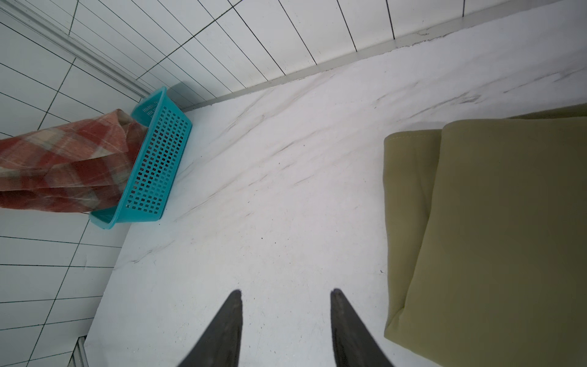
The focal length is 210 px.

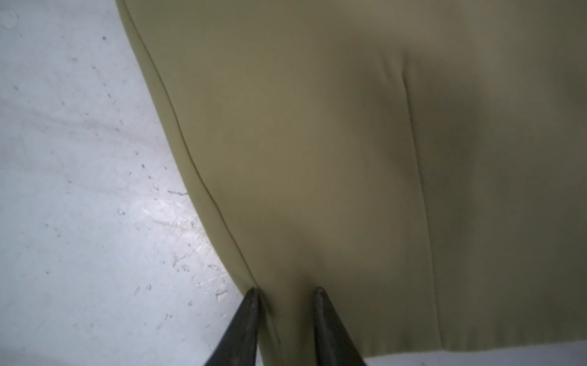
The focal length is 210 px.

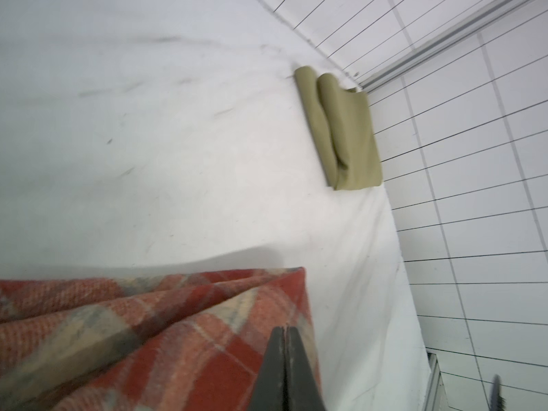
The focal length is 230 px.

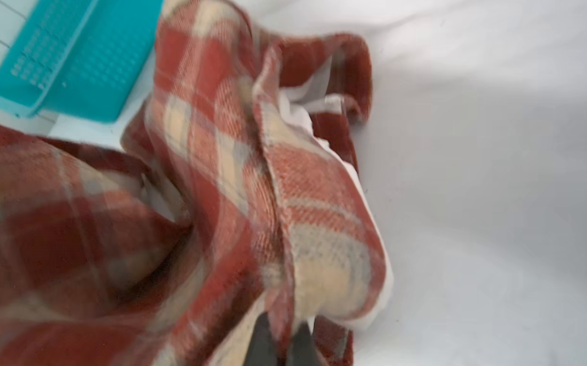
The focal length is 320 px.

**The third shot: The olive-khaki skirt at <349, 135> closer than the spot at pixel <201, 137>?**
Nope.

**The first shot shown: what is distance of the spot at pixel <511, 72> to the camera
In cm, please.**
20.2 centimetres.

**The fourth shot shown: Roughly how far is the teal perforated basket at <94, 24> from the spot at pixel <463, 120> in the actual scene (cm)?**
42.6 centimetres.

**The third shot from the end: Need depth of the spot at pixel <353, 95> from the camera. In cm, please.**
9.4 centimetres.

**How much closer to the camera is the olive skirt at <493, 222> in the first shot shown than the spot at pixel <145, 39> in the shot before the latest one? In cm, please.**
3.5 centimetres.

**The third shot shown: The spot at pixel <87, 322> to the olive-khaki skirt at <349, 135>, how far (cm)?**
38.4 centimetres.

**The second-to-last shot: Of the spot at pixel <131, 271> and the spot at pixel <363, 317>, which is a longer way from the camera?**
The spot at pixel <363, 317>.

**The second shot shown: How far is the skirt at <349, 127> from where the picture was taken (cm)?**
9.4 centimetres.

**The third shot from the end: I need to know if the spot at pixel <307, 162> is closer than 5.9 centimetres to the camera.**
Nope.

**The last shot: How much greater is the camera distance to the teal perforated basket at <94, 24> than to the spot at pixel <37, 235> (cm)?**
17.3 centimetres.

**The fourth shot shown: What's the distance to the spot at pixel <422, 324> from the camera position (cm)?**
21.4 centimetres.

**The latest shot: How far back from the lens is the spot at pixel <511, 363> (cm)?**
19.0 centimetres.

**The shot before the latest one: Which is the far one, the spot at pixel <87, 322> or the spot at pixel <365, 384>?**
The spot at pixel <365, 384>.

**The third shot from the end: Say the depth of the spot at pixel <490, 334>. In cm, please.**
9.6 centimetres.

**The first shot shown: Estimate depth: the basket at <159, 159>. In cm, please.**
51.8 centimetres.

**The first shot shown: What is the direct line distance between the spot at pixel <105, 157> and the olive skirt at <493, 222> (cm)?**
64.3 centimetres.

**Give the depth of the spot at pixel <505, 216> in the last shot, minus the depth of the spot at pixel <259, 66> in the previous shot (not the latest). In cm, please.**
-9.3 centimetres.

